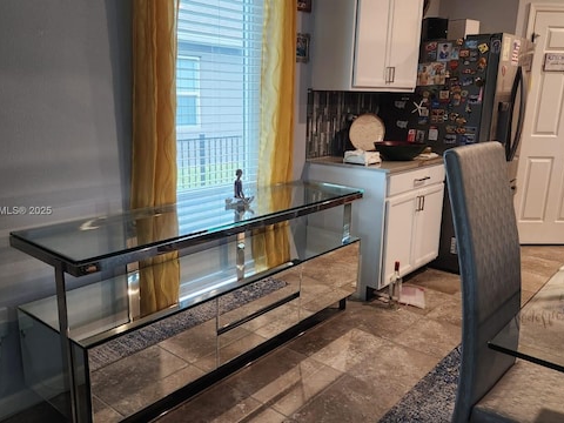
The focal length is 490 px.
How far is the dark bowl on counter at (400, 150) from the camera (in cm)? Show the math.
Edge pixels: (374, 146), (426, 147)
Real size ≈ 35.4 cm
Apparent size = √((426 - 374)² + (147 - 146)²) = 52 px
Depth = focal length · real size / apparent size = 490 · 35.4 / 52 = 333.6 cm
